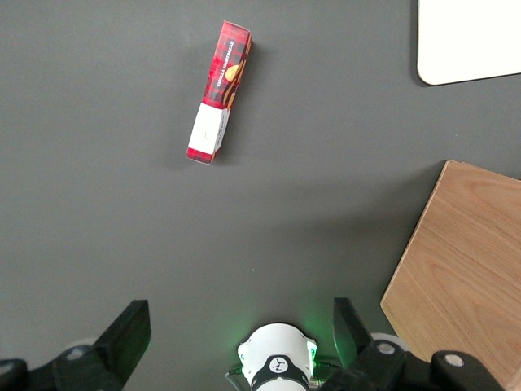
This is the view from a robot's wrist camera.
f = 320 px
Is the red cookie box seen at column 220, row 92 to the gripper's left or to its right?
Should be left.
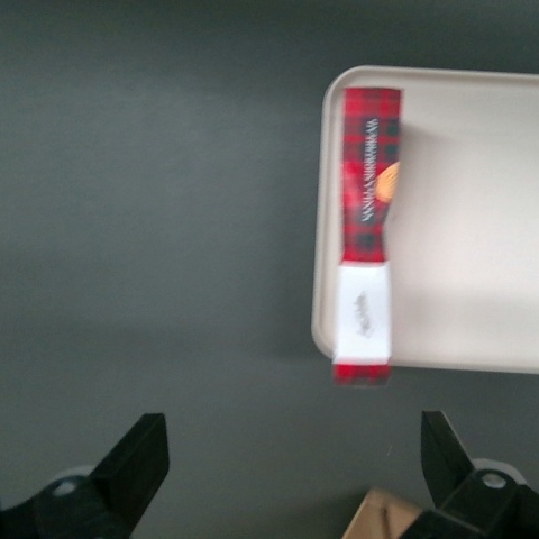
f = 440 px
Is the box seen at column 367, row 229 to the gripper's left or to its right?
Should be right.
